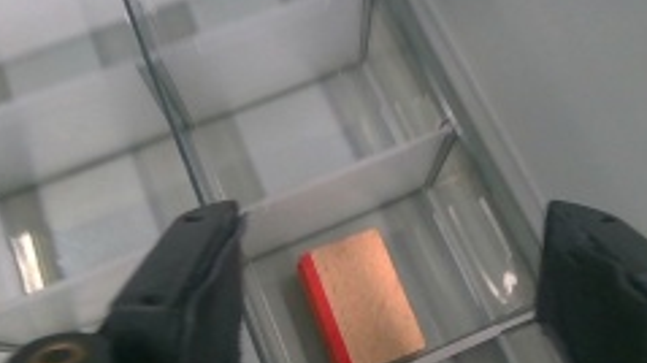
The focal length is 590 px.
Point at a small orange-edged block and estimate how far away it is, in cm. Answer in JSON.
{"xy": [358, 302], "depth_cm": 15.6}
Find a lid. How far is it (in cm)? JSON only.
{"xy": [645, 115], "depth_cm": 18.8}
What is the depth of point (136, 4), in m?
0.176
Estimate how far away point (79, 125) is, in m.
0.163
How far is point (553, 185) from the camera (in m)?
0.176
